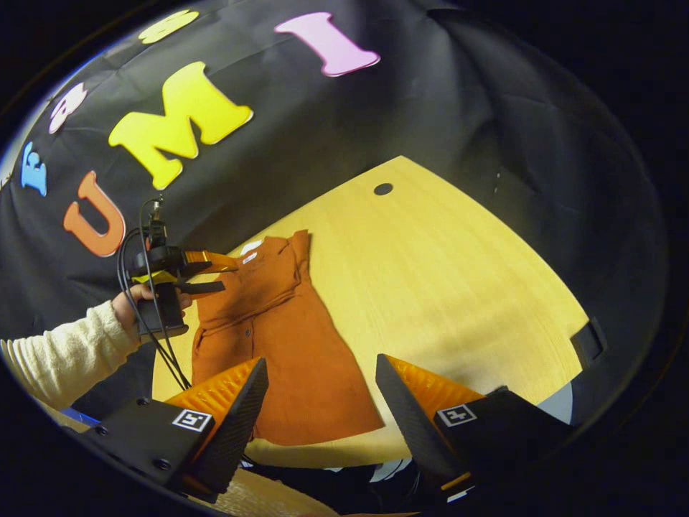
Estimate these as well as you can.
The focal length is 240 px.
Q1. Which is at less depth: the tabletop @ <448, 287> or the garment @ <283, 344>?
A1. tabletop

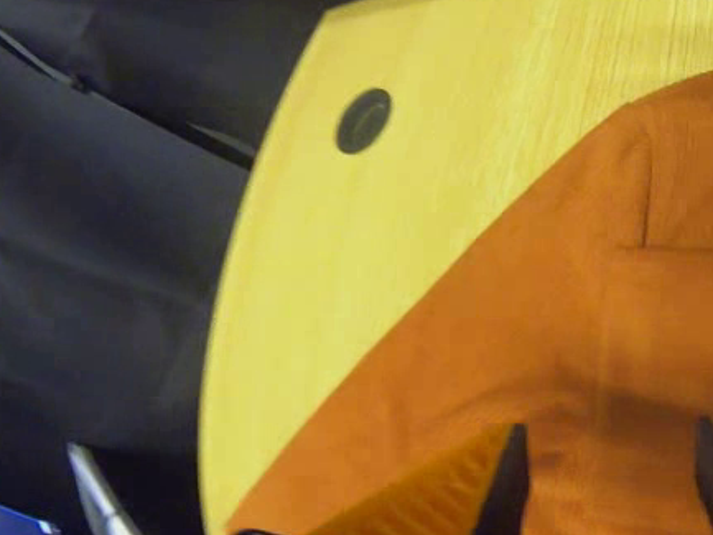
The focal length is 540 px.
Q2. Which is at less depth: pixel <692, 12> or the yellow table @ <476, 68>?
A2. pixel <692, 12>

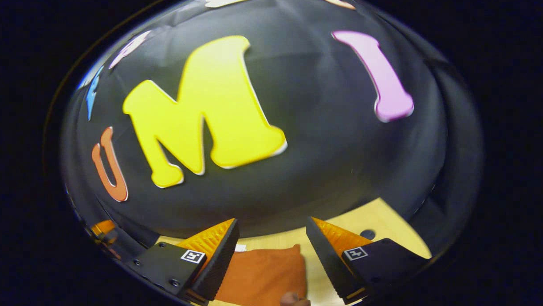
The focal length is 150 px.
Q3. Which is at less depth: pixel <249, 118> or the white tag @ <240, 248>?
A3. pixel <249, 118>

